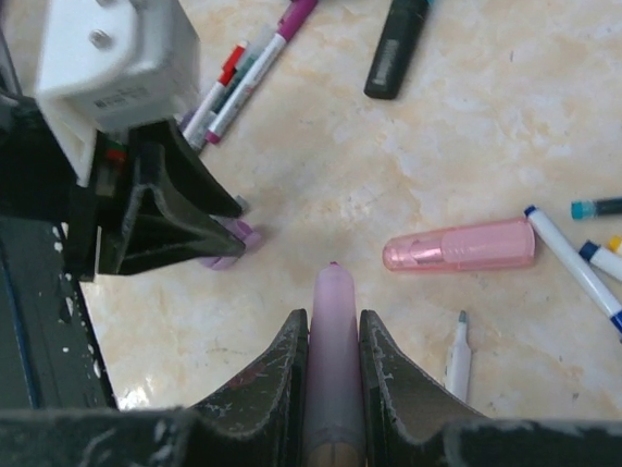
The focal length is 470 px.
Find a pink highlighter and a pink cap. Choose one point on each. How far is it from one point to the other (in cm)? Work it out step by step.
Pink highlighter: pixel (487, 246), depth ≈ 25.7 cm
Pink cap: pixel (298, 15), depth ≈ 36.7 cm
Difference across the image ≈ 21.7 cm
Depth difference = 36.7 - 25.7 = 11.0 cm
Total distance = sqrt(difference across the image^2 + depth difference^2) = sqrt(21.7^2 + 11.0^2) = 24.3 cm
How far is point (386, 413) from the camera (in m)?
0.074
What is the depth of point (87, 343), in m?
0.362
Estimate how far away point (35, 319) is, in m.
0.391
